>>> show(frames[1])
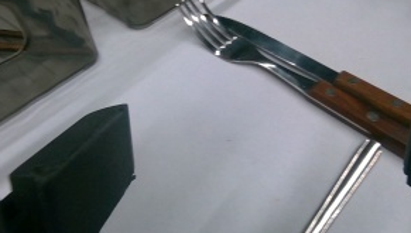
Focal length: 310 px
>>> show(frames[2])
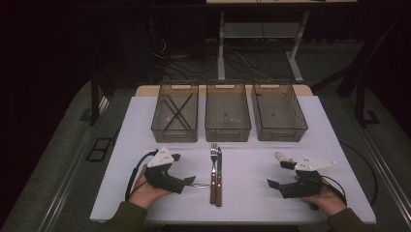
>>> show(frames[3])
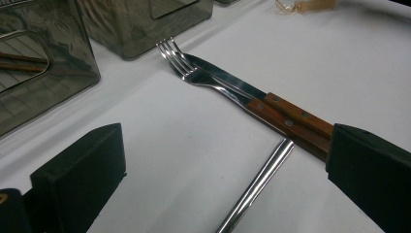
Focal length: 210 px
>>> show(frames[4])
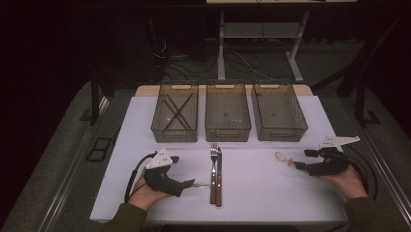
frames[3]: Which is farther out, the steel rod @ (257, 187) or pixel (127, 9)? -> pixel (127, 9)
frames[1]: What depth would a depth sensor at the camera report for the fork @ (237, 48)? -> 7.9 inches
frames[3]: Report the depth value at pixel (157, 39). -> 8.8 inches
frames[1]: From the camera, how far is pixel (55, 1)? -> 6.1 inches
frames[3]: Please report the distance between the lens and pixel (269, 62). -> 9.4 inches
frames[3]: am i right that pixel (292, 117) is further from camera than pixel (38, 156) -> yes
